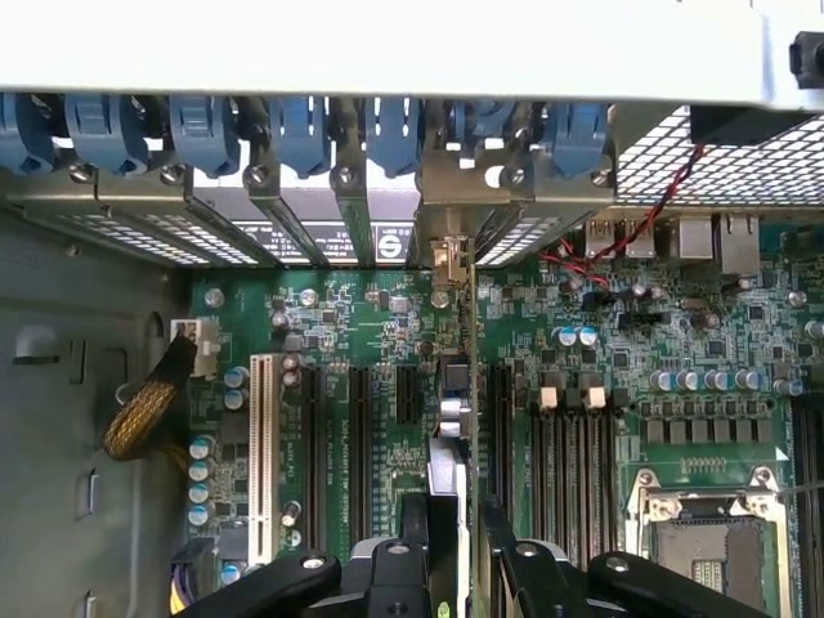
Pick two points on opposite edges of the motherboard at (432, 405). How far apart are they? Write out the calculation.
Real size ≈ 27.8 cm
Edge pixels: (189, 391), (798, 426)
Apparent size = √((798 − 189)² + (426 − 391)²) = 610 px
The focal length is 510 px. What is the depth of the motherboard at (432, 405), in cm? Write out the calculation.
Depth = focal length × real size ÷ apparent size = 510 × 27.8 ÷ 610 = 23.2 cm
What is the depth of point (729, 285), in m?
0.23
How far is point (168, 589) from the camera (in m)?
0.21
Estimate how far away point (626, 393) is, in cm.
21.1
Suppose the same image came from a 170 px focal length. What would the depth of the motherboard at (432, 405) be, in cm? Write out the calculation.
Depth = focal length × real size ÷ apparent size = 170 × 27.8 ÷ 610 = 7.7 cm
